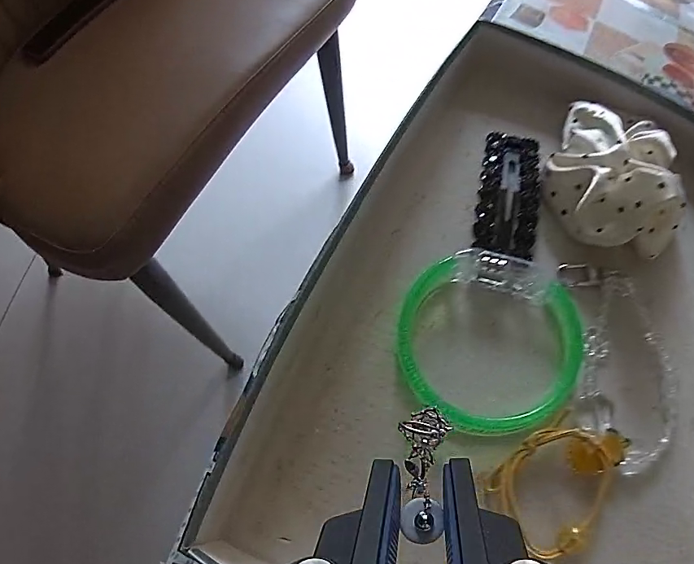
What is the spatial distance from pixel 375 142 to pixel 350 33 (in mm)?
365

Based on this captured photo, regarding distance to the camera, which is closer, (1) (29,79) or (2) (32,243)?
(2) (32,243)

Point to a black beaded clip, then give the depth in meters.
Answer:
(502, 192), 0.226 meters

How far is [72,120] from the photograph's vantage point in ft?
1.503

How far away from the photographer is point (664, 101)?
22.5 cm

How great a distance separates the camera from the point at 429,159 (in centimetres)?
24.4

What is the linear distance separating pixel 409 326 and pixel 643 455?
0.114 m

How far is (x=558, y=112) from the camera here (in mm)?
256

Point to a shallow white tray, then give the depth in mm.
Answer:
(286, 489), 185 mm

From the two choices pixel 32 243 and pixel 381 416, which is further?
pixel 32 243

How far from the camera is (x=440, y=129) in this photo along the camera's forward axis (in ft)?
0.823

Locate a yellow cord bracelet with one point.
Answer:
[551, 497]

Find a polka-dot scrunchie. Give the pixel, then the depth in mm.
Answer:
(612,179), 201 mm

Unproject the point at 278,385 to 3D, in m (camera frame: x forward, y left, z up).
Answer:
(0.187, 0.026, -0.039)

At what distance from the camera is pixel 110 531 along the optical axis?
70.3 cm

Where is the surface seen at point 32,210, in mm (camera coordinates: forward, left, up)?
(421, 311, 79)

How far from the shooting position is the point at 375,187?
0.207m

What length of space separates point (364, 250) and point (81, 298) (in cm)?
84.1

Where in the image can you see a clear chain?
[652,360]

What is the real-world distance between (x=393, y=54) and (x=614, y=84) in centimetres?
94.5

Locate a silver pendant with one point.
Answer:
(421, 441)

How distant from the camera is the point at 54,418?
2.574 feet

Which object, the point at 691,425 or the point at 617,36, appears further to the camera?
the point at 617,36
